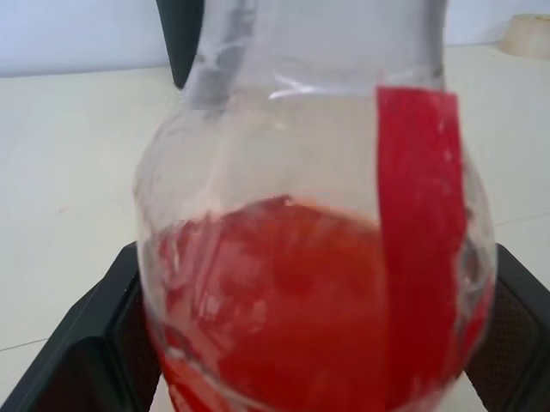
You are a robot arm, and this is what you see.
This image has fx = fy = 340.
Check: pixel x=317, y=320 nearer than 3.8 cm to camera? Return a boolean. False
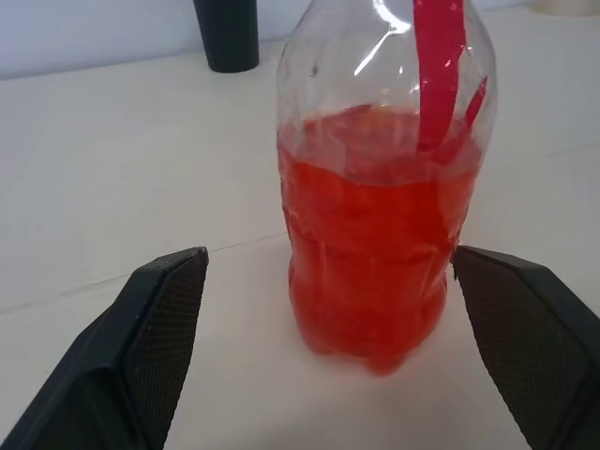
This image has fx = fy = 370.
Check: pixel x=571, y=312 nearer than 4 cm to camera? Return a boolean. False
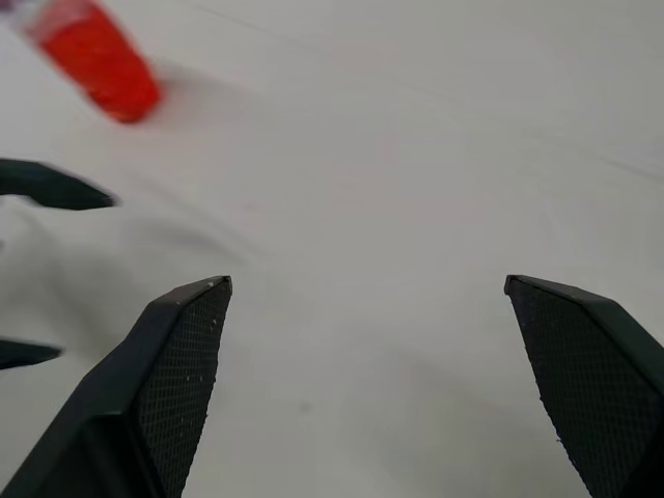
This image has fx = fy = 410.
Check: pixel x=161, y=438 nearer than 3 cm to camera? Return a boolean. False
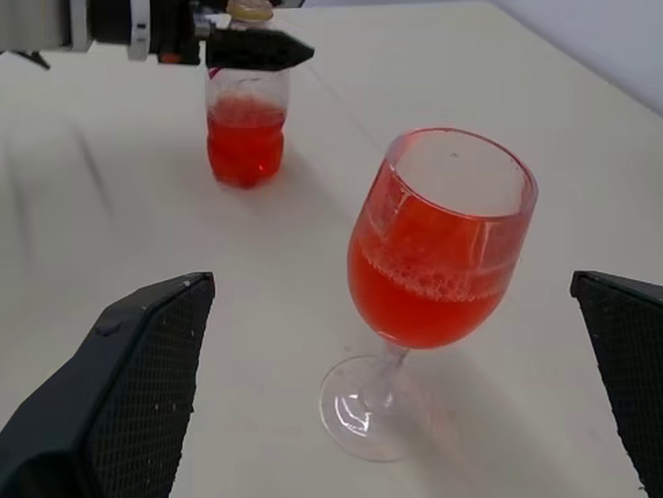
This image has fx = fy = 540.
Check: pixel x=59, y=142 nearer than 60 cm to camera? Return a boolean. True
